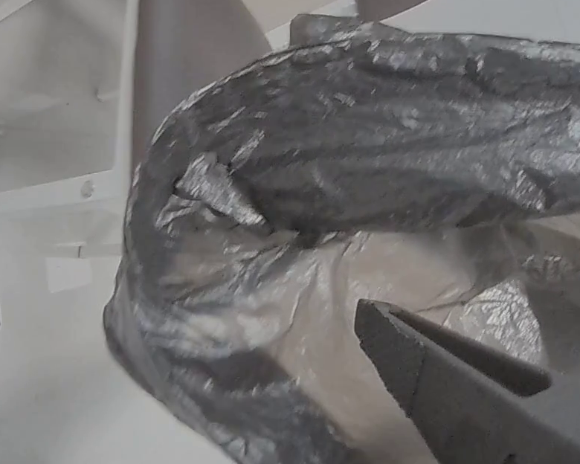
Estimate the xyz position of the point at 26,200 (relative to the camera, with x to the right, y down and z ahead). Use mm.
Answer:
(-252, -18, 318)

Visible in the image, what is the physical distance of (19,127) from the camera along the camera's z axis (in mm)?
563

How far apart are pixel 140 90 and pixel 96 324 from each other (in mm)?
648

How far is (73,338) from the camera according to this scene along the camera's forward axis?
2.283 feet

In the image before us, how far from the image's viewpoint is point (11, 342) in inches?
21.85

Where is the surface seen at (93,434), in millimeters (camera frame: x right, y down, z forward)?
(-376, 456, 736)

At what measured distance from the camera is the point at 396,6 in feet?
1.911

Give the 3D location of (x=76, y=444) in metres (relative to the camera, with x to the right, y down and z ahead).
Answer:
(-0.390, 0.462, 0.690)

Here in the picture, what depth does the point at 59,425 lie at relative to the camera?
65.0 centimetres

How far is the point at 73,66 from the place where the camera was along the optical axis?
0.691m

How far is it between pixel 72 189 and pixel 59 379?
21.57 inches

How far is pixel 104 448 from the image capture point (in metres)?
0.765

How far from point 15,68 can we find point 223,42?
45.9 centimetres

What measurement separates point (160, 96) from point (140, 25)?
0.078m

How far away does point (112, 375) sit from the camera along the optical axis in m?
0.805

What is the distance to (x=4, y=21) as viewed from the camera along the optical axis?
1.648 feet

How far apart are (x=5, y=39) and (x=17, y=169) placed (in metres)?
0.257
